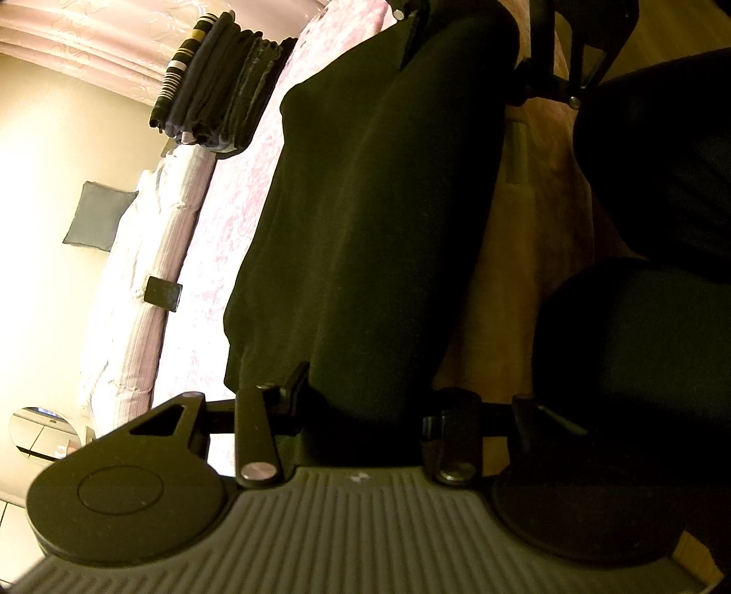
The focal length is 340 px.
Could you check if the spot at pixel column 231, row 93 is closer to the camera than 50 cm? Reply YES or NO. NO
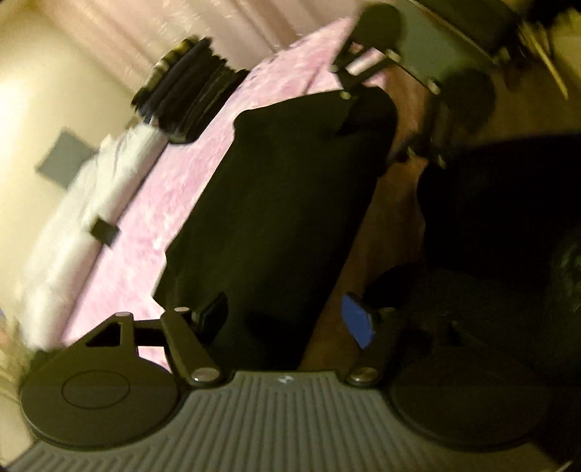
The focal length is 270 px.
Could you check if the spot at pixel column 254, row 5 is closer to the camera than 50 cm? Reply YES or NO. NO
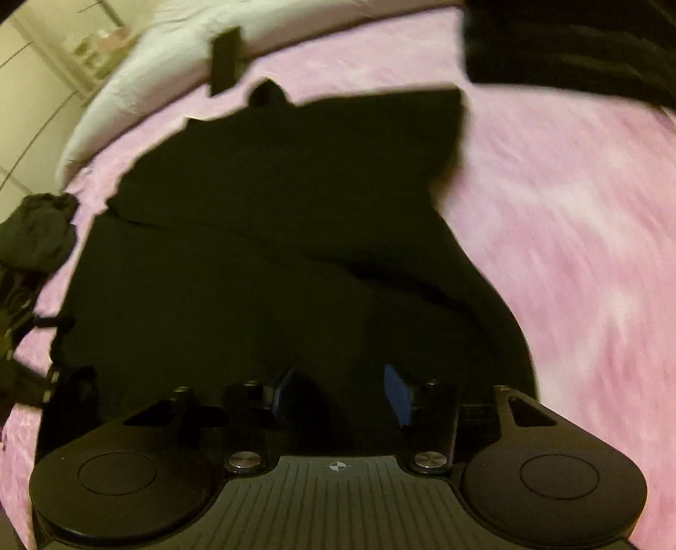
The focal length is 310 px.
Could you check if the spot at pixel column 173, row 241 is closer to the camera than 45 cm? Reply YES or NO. YES
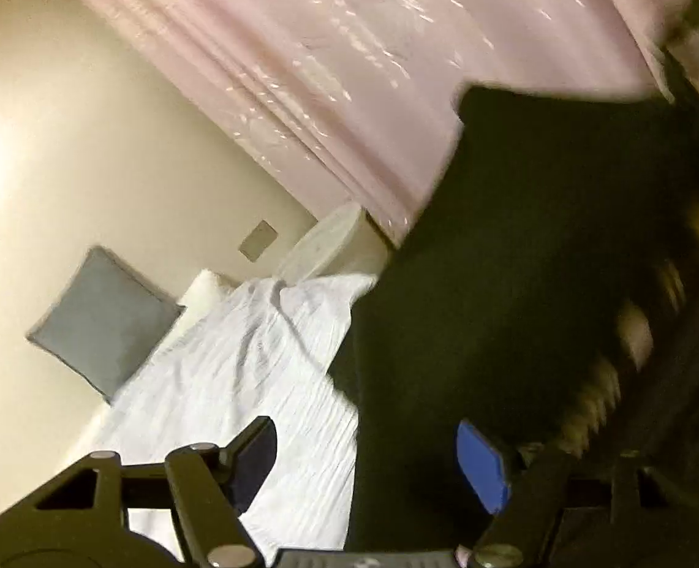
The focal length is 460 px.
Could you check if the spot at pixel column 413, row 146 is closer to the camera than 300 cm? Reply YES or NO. YES
